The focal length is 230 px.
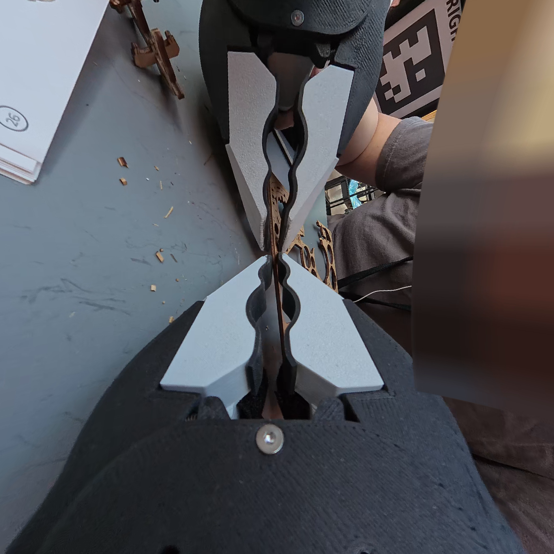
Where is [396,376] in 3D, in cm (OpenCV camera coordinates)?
(3.4, 2.8, 6.7)

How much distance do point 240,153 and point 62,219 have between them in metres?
0.088

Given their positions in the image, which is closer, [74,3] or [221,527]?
[221,527]

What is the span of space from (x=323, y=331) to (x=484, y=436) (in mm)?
279

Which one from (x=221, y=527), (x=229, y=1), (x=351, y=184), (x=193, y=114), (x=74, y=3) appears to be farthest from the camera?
(x=351, y=184)

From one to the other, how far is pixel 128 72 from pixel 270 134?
13.8cm

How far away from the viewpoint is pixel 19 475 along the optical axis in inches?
2.31

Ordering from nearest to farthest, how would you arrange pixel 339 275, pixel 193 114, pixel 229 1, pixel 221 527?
pixel 221 527
pixel 229 1
pixel 193 114
pixel 339 275

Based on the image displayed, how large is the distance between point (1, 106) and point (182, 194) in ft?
0.200

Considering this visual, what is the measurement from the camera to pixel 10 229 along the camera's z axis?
0.065m

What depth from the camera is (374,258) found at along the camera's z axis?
32.2 centimetres

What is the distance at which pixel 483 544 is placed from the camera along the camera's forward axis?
0.124 ft

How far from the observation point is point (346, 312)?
8.9 centimetres

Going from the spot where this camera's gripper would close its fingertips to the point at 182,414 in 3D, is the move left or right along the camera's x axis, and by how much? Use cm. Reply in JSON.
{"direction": "left", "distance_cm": 2.3}

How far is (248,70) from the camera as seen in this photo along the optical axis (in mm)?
117

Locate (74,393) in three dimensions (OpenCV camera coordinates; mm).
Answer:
(-61, 35, 70)

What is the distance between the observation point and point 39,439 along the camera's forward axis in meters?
0.062

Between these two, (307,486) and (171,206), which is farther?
(171,206)

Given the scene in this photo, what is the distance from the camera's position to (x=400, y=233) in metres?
0.309

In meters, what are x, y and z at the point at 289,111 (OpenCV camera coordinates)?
(0.010, -0.123, 0.173)

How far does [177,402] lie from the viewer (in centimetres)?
6.1

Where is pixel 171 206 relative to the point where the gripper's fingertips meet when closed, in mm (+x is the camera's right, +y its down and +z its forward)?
(-50, -19, -41)

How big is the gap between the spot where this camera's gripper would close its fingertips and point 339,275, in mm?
219

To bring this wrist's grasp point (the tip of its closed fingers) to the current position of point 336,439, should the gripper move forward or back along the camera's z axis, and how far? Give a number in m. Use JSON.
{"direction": "back", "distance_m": 0.103}

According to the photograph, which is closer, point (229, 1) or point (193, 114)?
point (229, 1)

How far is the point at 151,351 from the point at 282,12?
15.6cm

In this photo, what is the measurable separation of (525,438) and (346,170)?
385 millimetres
